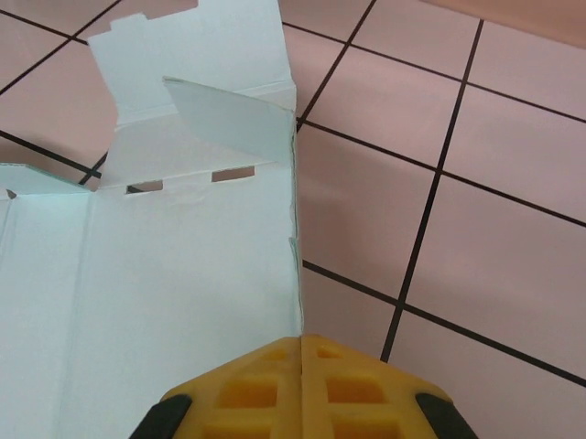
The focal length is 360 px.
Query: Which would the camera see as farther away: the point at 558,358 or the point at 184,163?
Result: point at 558,358
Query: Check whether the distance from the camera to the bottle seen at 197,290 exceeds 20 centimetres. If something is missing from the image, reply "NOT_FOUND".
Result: NOT_FOUND
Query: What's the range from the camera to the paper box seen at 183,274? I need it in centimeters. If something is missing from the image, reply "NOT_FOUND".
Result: 14.3
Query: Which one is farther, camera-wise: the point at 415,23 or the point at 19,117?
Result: point at 415,23
